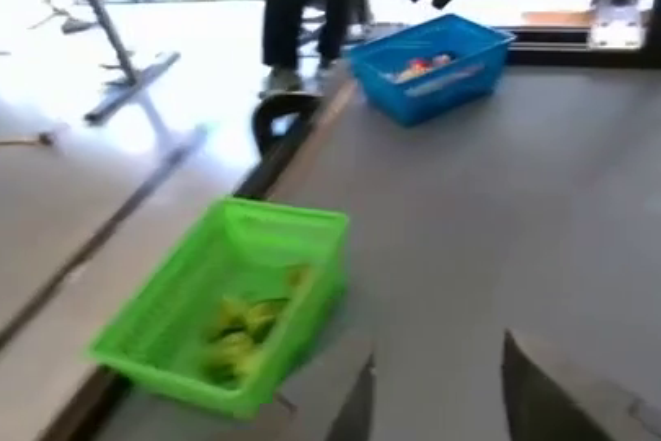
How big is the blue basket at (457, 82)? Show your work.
Real size ≈ 16.6 cm
Edge pixels: (365, 93), (512, 38)
Apparent size = sqrt((512 - 365)^2 + (93 - 38)^2) = 157 px
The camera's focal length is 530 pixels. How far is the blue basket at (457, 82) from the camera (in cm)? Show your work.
Depth = focal length * real size / apparent size = 530 * 16.6 / 157 = 56.0 cm
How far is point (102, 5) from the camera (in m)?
2.659
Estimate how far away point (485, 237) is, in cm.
42.7
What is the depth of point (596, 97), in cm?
56.0
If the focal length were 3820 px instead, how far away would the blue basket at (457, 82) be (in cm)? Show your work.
Depth = focal length * real size / apparent size = 3820 * 16.6 / 157 = 403.9 cm
